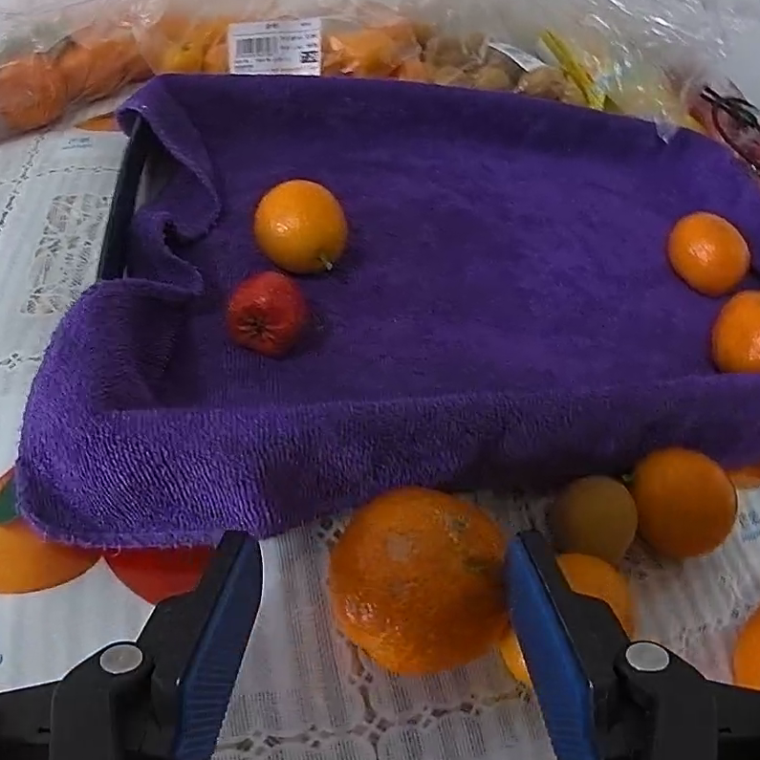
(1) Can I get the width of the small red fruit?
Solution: 0.025 meters.
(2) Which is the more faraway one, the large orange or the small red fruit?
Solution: The small red fruit.
